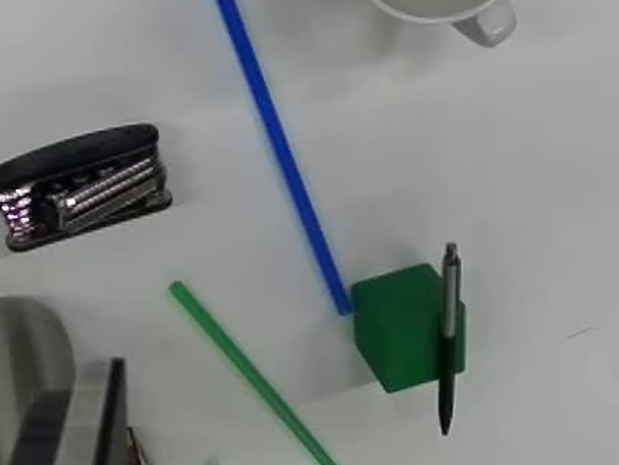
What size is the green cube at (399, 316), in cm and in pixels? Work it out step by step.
Actual size: about 6.9 cm
Edge pixels: (395, 272), (406, 388)
Size in the image = sqrt((406 - 395)^2 + (388 - 272)^2) = 117 px
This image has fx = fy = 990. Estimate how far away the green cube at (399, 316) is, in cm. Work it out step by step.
Depth = focal length * actual size / size in the image = 990 * 6.9 / 117 = 58.4 cm
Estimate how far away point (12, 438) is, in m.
0.445
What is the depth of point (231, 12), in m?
0.481
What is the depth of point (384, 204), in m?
0.565
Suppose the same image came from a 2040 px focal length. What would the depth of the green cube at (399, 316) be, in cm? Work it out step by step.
Depth = focal length * actual size / size in the image = 2040 * 6.9 / 117 = 120.3 cm
